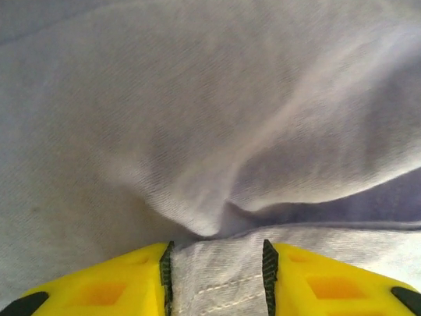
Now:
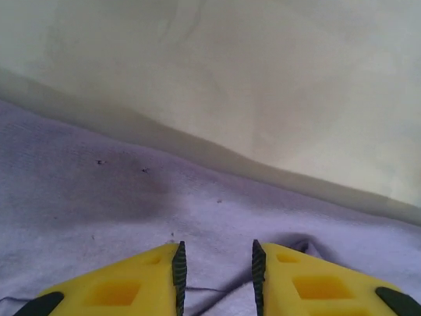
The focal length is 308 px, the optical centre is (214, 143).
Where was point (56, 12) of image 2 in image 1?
out of view
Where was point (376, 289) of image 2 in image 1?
on the gripper
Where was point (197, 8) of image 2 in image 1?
out of view
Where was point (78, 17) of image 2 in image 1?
out of view
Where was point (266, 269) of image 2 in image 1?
on the gripper
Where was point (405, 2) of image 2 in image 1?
out of view
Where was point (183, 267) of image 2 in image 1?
on the gripper
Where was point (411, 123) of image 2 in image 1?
out of view
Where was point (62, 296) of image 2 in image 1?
on the gripper
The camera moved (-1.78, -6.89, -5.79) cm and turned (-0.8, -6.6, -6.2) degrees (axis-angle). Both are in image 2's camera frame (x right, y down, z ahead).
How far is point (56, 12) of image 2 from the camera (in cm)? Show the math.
Same point in image 1: out of view, so can't triangulate
Depth ≈ 7.3 cm
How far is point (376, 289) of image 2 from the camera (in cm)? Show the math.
Same point in image 1: it moves with the camera, so can't triangulate
Depth ≈ 6.2 cm
